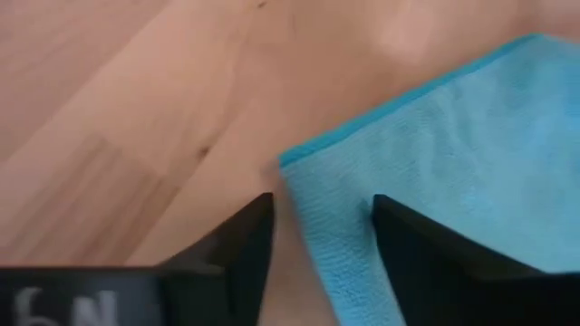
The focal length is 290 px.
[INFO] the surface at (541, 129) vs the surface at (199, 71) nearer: the surface at (199, 71)
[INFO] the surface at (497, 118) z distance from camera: 14.0 cm
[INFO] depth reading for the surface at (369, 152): 11.7 cm
